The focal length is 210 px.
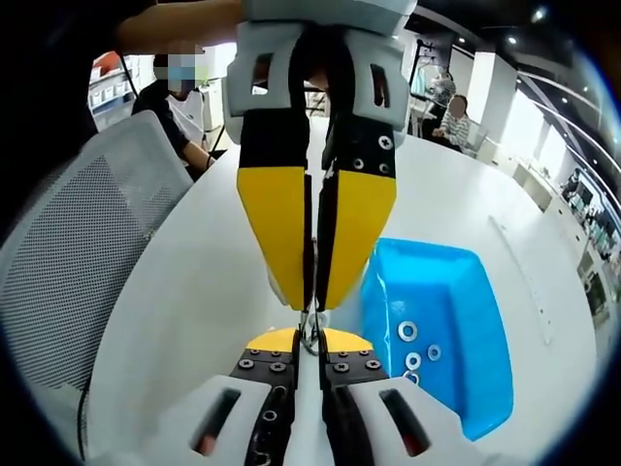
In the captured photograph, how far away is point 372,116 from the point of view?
63mm

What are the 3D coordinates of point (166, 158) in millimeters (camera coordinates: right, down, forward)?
(-223, -120, 239)

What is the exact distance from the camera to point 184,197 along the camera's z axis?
0.262 m

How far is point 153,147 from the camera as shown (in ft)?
0.704

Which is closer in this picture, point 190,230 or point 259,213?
point 259,213

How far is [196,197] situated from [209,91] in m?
3.122

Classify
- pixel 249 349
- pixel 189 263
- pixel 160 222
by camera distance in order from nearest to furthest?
pixel 249 349 < pixel 189 263 < pixel 160 222

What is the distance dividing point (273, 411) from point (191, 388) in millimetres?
120

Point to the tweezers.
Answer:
[310,329]

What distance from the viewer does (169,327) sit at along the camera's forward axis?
13.5 centimetres

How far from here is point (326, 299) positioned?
0.067 m

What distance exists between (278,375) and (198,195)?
0.280 metres

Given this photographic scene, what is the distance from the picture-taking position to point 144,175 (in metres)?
0.211

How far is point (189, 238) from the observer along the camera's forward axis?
0.209m

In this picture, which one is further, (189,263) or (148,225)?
(148,225)

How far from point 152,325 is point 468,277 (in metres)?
0.306

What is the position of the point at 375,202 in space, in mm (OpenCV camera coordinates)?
(20, -11, 62)

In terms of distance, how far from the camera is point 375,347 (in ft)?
0.382
